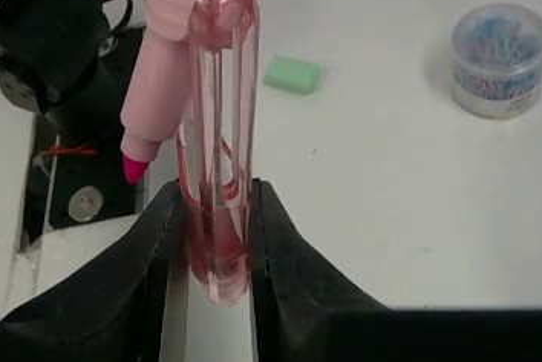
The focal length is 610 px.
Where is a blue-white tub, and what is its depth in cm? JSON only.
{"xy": [501, 59], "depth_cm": 38.5}
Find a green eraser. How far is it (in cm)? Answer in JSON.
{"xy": [291, 72], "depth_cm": 47.2}
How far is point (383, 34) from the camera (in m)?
0.484
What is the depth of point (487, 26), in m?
0.400
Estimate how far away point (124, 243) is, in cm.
10.4
